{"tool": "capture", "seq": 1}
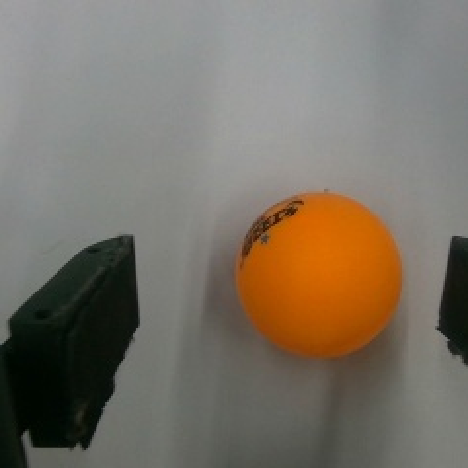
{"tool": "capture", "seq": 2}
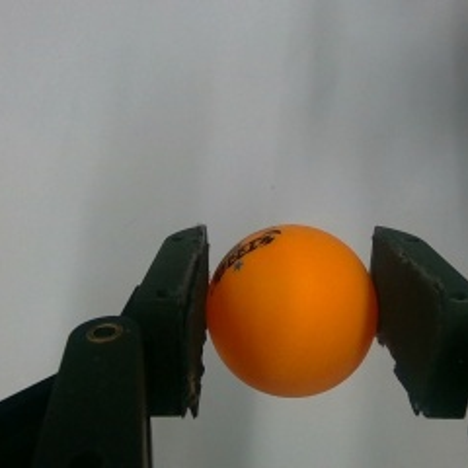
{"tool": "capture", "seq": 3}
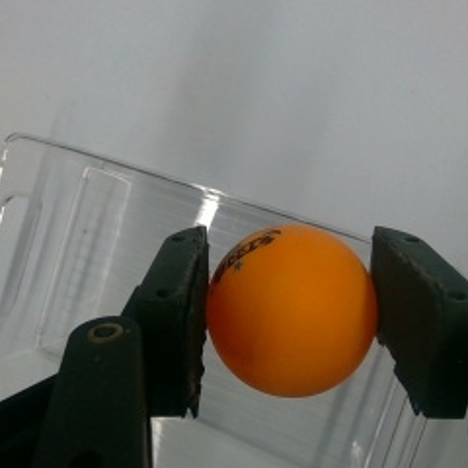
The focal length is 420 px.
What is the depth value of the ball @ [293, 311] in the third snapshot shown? 0.076 m
